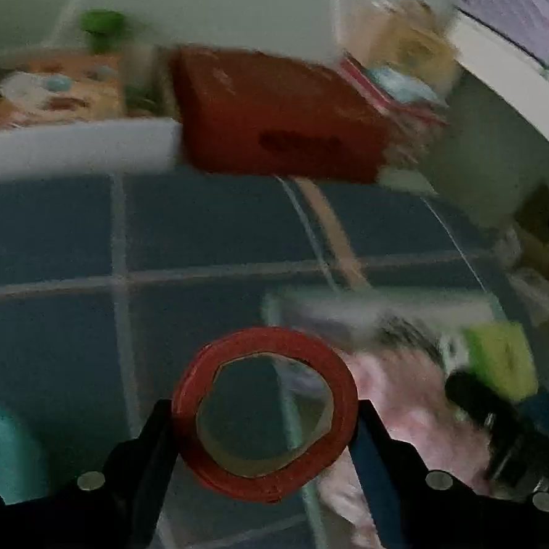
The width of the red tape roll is 58 millimetres.
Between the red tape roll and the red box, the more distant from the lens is the red box.
